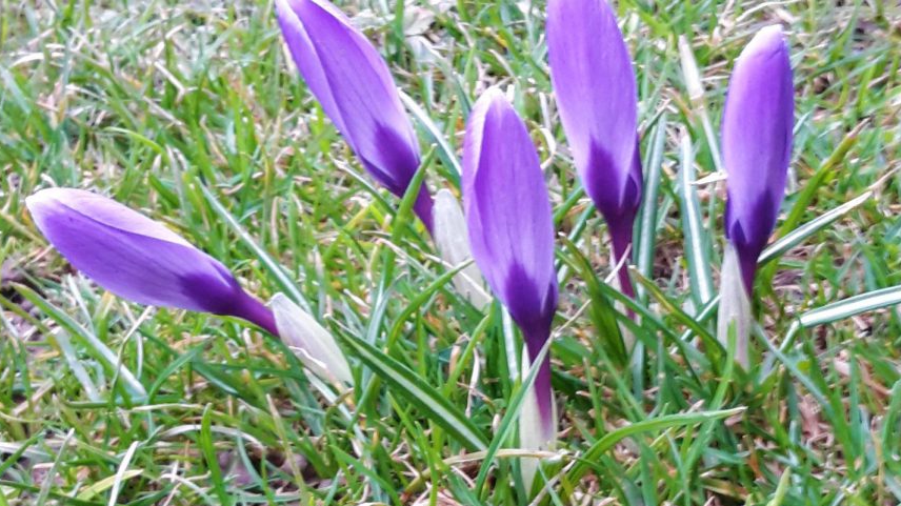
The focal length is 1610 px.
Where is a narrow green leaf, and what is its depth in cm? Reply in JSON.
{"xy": [695, 230], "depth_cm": 32.9}
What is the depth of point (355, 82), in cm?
30.4
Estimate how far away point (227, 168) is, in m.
0.417
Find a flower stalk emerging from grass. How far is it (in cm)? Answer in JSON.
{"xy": [514, 243], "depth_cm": 27.2}
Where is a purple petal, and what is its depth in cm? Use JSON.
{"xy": [139, 256], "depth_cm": 29.2}
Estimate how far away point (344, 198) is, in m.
0.393
